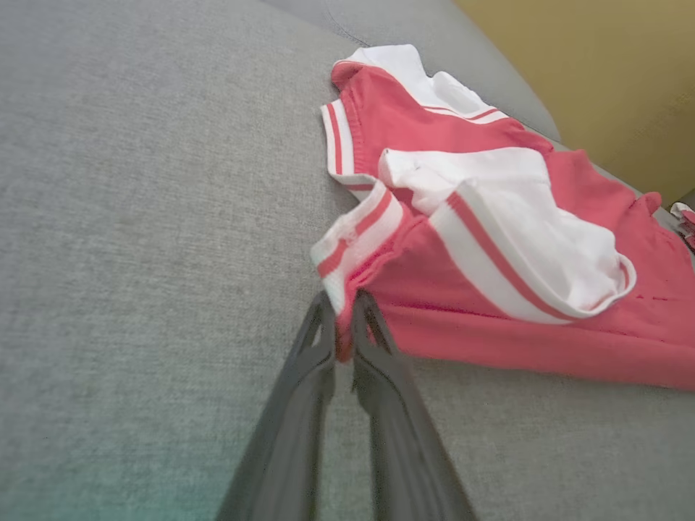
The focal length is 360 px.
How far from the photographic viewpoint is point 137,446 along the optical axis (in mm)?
85

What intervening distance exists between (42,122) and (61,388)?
9.8cm

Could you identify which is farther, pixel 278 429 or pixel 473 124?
pixel 473 124

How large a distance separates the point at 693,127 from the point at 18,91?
3.049ft

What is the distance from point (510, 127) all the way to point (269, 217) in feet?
0.788

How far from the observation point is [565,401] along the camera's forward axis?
0.534 ft

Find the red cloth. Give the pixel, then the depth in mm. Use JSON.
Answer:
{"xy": [517, 289], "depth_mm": 126}

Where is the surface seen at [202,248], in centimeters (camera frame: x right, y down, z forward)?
(-5.0, -0.4, 12.1)

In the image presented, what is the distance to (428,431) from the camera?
61 mm

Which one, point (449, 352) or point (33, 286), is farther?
point (449, 352)

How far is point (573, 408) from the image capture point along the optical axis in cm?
16.4

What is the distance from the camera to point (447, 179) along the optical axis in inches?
6.57

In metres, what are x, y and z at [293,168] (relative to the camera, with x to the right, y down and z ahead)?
(-0.025, -0.043, 0.165)

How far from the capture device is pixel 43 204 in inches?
4.19

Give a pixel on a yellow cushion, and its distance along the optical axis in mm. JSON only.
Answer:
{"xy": [619, 80], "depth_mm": 688}

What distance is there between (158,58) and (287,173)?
91 millimetres

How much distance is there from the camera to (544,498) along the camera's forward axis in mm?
133

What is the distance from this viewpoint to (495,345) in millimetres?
136
